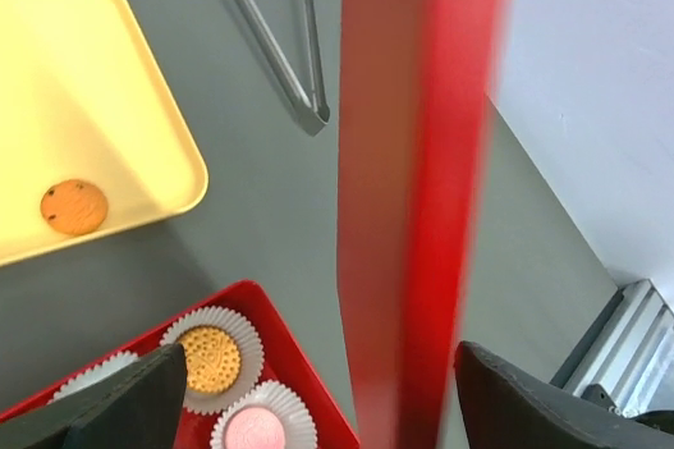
<question>Interpolating halfway from the red lid toward the pink cookie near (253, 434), is the new point to the right or left of where you started?</question>
<answer>Left</answer>
<question>In a horizontally flipped copy of this image, which side of the red lid would the pink cookie be on, right or left?</question>
<answer>Right</answer>
<question>If an ultrasonic sensor beside the lens pinged both, which echo would return first: the pink cookie or the red lid?</question>
<answer>The red lid</answer>
